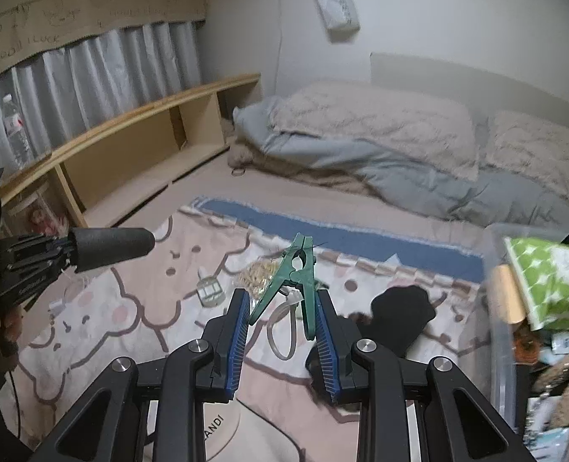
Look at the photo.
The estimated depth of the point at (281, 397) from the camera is 312 millimetres.
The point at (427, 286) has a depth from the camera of 415 millimetres.
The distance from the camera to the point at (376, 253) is 515 millimetres.
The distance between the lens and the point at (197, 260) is 568 millimetres.
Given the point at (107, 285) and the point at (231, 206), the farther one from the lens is the point at (231, 206).
